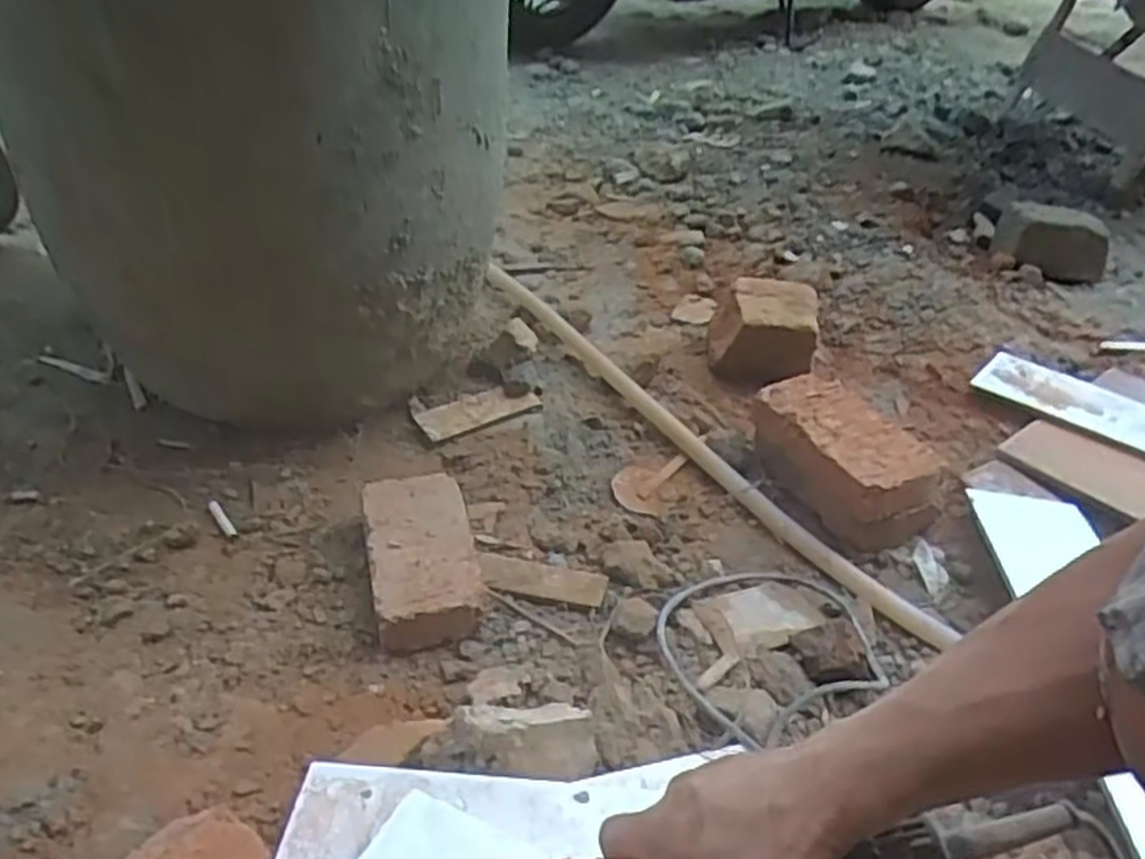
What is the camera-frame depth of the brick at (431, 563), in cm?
81.3
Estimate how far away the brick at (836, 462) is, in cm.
93.4
